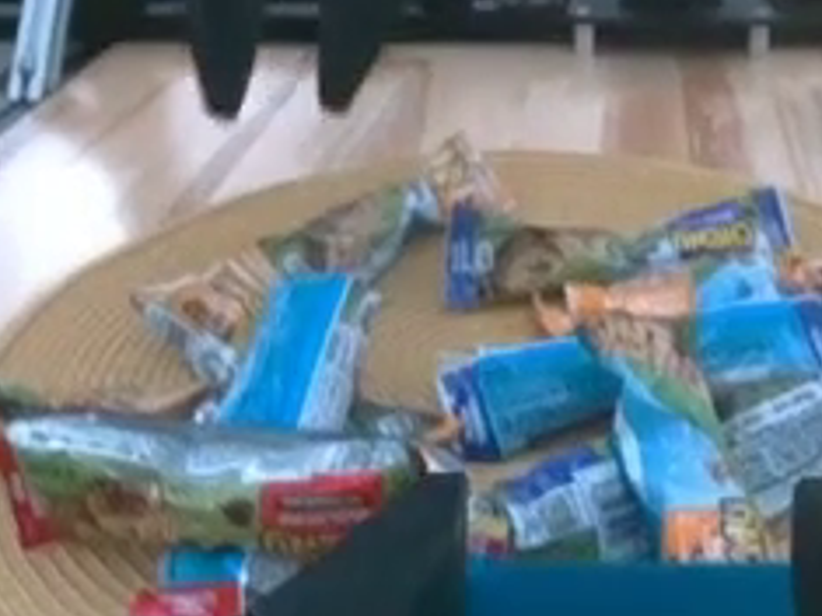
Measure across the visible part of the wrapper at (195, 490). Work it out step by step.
Actual span: about 3.0 cm
Opposite edges: (192, 542), (199, 424)
Apparent span = sqrt((199 - 192)^2 + (542 - 424)^2) = 118 px
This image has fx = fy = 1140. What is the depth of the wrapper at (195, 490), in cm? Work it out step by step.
Depth = focal length * actual span / apparent span = 1140 * 3.0 / 118 = 29.0 cm
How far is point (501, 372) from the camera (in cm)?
35.2
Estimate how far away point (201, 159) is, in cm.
57.1
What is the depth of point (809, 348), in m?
0.364
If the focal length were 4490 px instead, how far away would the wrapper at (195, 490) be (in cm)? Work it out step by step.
Depth = focal length * actual span / apparent span = 4490 * 3.0 / 118 = 114.2 cm
